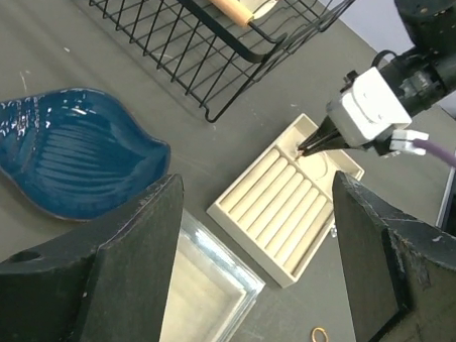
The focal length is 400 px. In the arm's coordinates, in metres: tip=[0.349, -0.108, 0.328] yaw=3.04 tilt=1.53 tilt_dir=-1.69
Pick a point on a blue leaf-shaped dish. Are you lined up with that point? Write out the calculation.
Blue leaf-shaped dish: at (70, 146)
Spot straight below the gripper: (129, 333)
Error right in the picture ~ -0.104 m
Error up in the picture ~ 0.175 m
Picture right, in the arm's axes = (cos(yaw), sin(yaw)) = (cos(3.04), sin(3.04)) = (-0.995, 0.101)
Picture up, in the arm's axes = (-sin(yaw), cos(yaw)) = (-0.101, -0.995)
Move = error right * picture right + error up * picture up = -0.104 * (-0.995, 0.101) + 0.175 * (-0.101, -0.995) = (0.086, -0.185) m
Goal = tip + move = (0.349, -0.108) + (0.086, -0.185) = (0.435, -0.293) m
Distance to move = sqrt(0.086**2 + (-0.185)**2) = 0.204 m
Lined up (within 0.02 m)? 0.204 >= 0.02, so no
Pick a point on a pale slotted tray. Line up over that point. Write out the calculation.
Pale slotted tray: at (275, 210)
Spot straight below the gripper: (129, 333)
Error right in the picture ~ 0.155 m
Error up in the picture ~ 0.158 m
Picture right, in the arm's axes = (cos(yaw), sin(yaw)) = (cos(3.04), sin(3.04)) = (-0.995, 0.101)
Picture up, in the arm's axes = (-sin(yaw), cos(yaw)) = (-0.101, -0.995)
Move = error right * picture right + error up * picture up = 0.155 * (-0.995, 0.101) + 0.158 * (-0.101, -0.995) = (-0.170, -0.142) m
Goal = tip + move = (0.349, -0.108) + (-0.170, -0.142) = (0.179, -0.250) m
Distance to move = sqrt((-0.170)**2 + (-0.142)**2) = 0.222 m
Lined up to begin with (within 0.02 m)? 0.222 >= 0.02, so no
